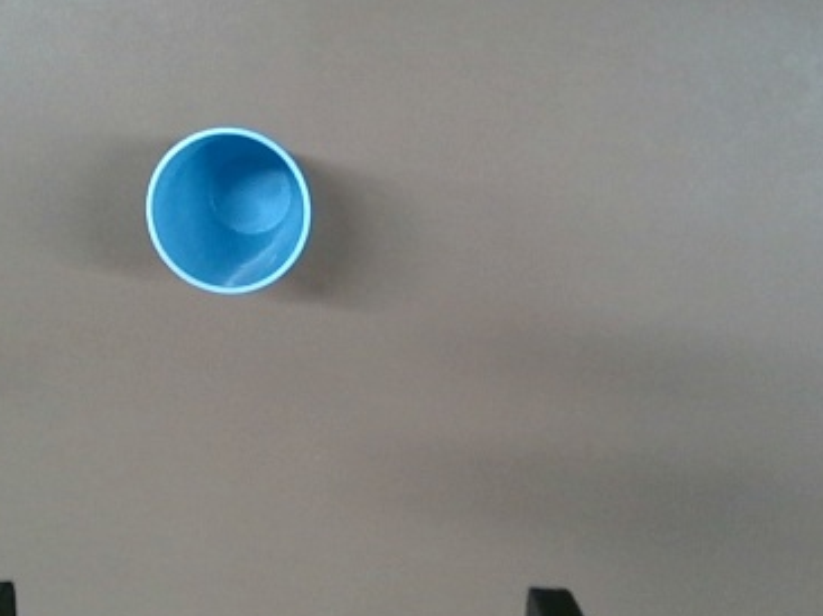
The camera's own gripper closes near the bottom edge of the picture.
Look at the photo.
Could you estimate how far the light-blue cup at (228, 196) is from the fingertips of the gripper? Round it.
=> 37 cm
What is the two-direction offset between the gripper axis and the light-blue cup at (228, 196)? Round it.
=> left: 5 cm, then up: 7 cm
